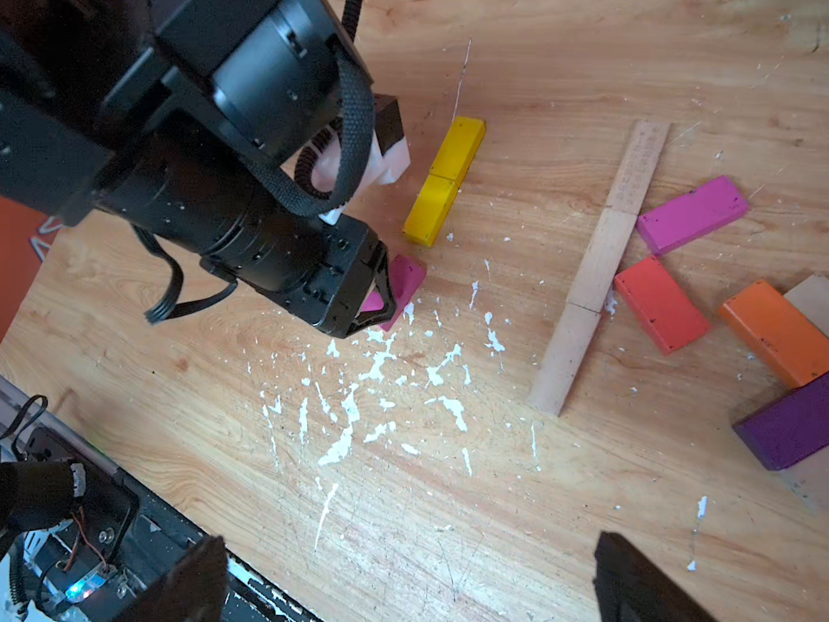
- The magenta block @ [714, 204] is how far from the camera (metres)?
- Approximately 0.276 m.
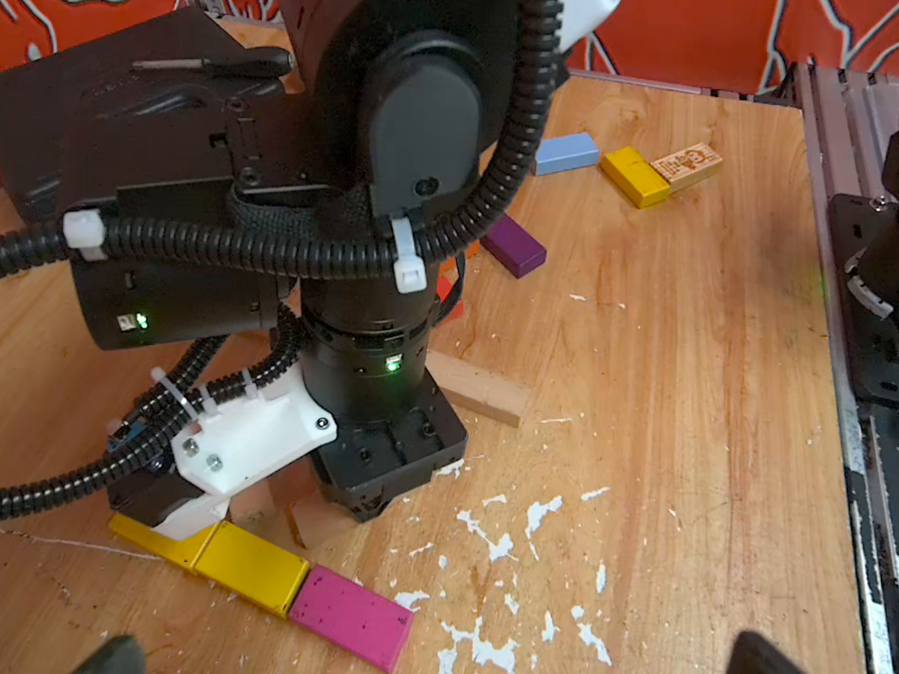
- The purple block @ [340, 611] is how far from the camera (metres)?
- Approximately 0.312 m.
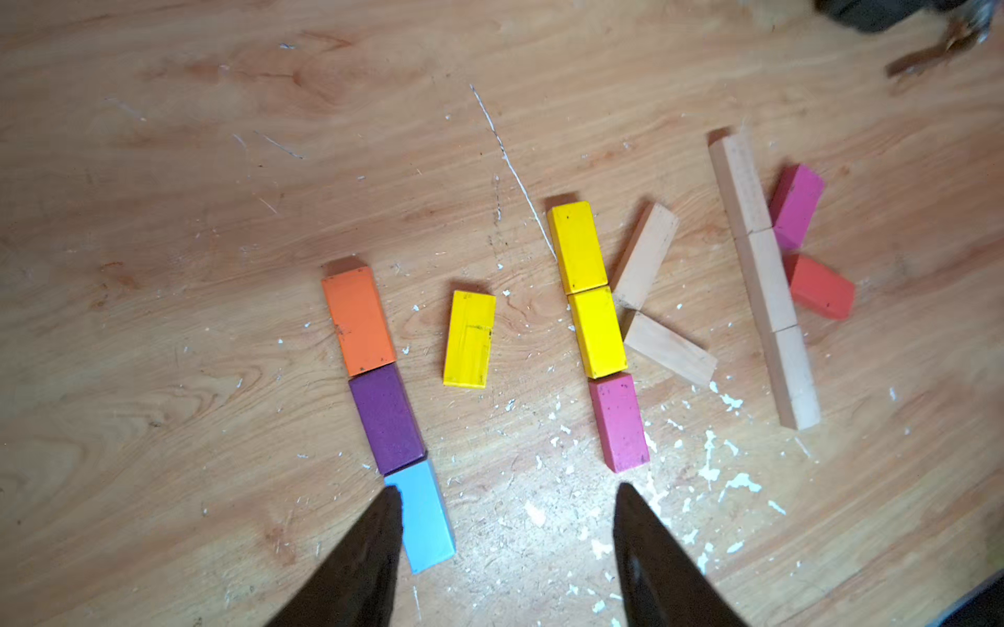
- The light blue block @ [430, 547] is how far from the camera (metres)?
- Approximately 0.223 m.
